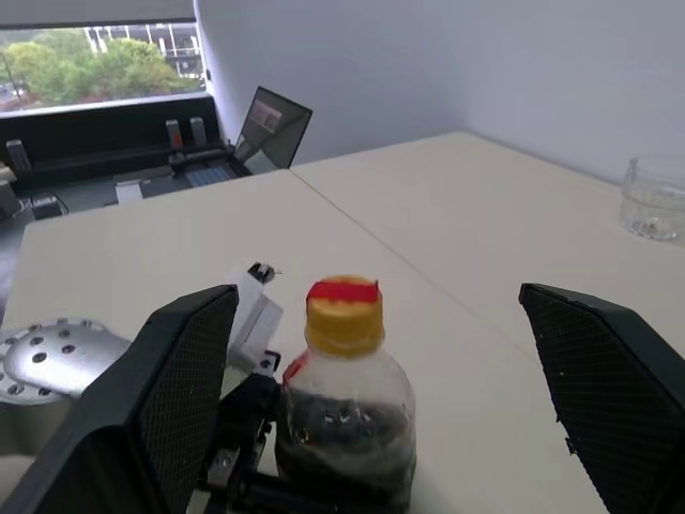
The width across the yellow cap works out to three centimetres.
